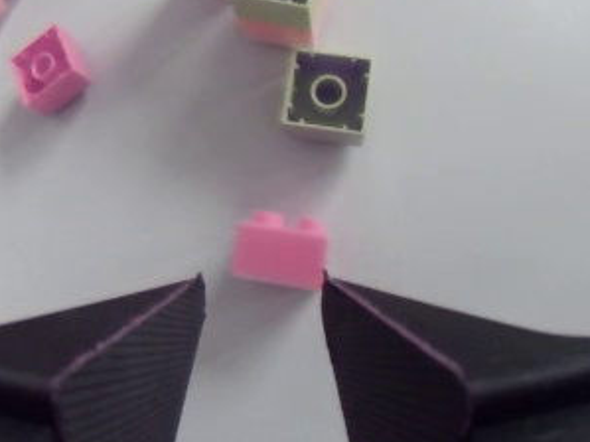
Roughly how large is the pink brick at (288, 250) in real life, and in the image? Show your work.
Real size ≈ 3.1 cm
Edges: (235, 241), (324, 257)
Size in the image = √((324 − 235)² + (257 − 241)²) = 90 px
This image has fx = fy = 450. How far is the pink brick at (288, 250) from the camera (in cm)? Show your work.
Depth = focal length × real size ÷ size in the image = 450 × 3.1 ÷ 90 = 15.5 cm
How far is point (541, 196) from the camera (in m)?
0.164
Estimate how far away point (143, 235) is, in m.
0.190
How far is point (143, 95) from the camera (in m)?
0.202
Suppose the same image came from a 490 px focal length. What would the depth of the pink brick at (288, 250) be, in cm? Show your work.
Depth = focal length × real size ÷ size in the image = 490 × 3.1 ÷ 90 = 16.9 cm
